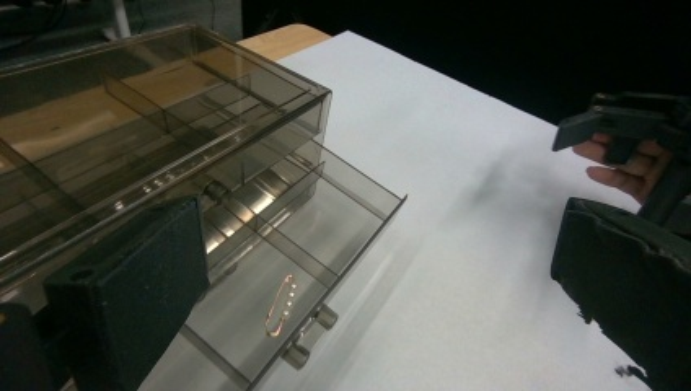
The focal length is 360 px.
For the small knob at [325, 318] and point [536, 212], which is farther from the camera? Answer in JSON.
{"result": "point [536, 212]"}
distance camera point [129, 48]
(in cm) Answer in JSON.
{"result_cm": 23.6}
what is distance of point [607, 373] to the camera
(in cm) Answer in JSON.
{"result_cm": 25.1}
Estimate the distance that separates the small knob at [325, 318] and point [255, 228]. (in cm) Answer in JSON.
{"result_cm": 7.3}
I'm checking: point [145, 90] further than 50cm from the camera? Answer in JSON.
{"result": false}
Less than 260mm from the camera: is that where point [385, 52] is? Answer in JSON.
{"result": false}
